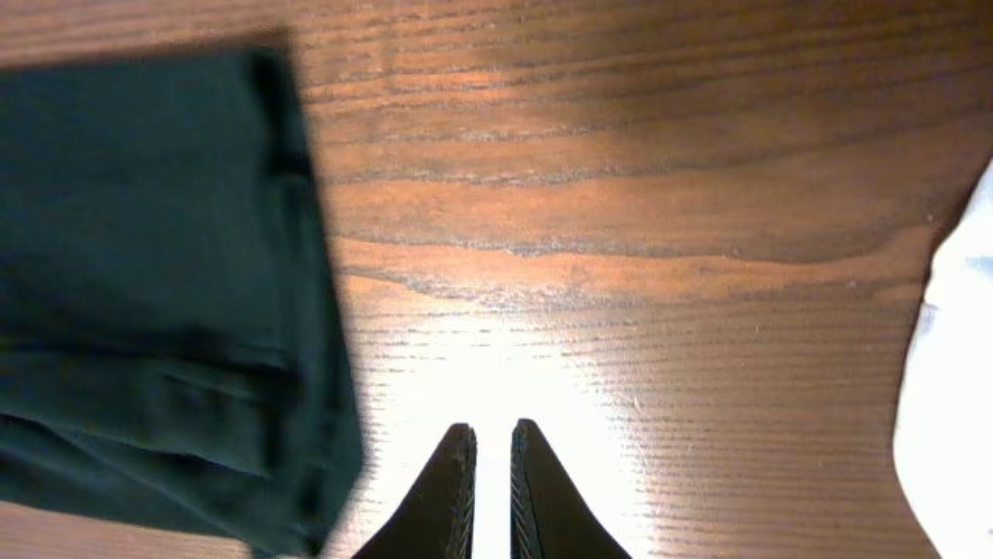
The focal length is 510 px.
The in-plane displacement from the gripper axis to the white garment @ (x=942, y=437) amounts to 5.9 inches to the right and 1.8 inches down.
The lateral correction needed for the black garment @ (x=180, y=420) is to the left.
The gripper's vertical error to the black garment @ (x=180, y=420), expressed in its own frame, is 3.3 inches down.
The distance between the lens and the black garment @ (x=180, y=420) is 9.0 inches.
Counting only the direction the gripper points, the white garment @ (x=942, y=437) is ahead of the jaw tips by 2.3 inches.
